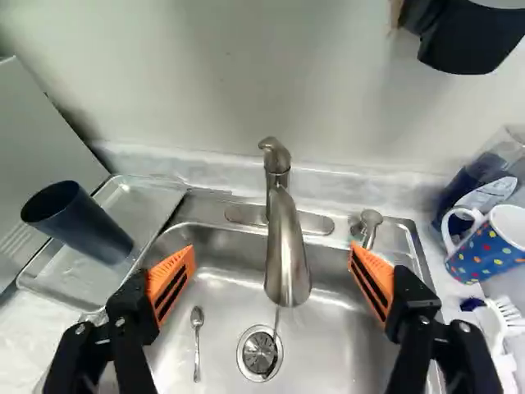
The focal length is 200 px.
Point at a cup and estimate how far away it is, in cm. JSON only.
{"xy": [82, 226], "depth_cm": 31.4}
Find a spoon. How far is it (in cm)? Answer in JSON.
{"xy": [197, 341], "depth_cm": 48.3}
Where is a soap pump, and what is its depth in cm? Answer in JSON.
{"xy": [368, 226], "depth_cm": 38.0}
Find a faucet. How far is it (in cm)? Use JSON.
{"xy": [287, 246], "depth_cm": 19.9}
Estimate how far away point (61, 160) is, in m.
0.410
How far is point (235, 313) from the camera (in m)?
0.522
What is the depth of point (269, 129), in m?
0.407
